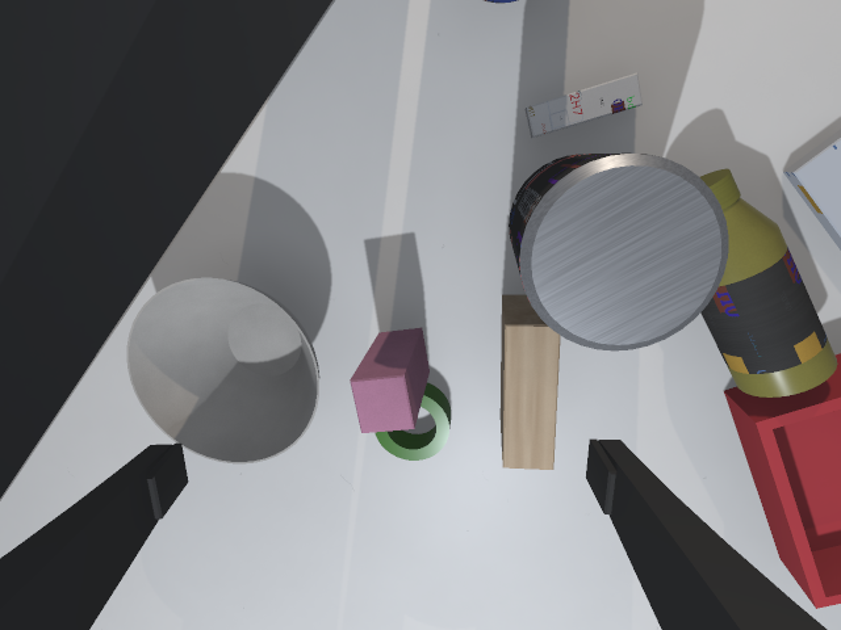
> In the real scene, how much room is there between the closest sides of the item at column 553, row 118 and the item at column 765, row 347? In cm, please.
Approx. 5 cm.
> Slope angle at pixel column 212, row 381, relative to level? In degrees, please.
Approx. 60 degrees.
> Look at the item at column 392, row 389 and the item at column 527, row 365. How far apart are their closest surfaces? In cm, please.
Approx. 5 cm.
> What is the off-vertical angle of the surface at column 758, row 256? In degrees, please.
Approx. 80 degrees.
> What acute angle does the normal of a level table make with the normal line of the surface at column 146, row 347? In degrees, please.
Approx. 68 degrees.
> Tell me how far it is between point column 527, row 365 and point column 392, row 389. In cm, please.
Approx. 7 cm.
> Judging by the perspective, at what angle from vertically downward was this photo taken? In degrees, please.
Approx. 19 degrees.
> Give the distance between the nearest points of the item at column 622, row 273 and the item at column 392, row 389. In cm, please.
Approx. 7 cm.
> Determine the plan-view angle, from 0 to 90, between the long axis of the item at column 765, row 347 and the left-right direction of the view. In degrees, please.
Approx. 59 degrees.
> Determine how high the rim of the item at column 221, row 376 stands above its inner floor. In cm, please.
Approx. 6 cm.
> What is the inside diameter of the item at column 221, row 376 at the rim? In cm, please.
Approx. 11 cm.
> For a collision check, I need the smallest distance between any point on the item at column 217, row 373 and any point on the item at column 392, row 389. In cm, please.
Approx. 2 cm.
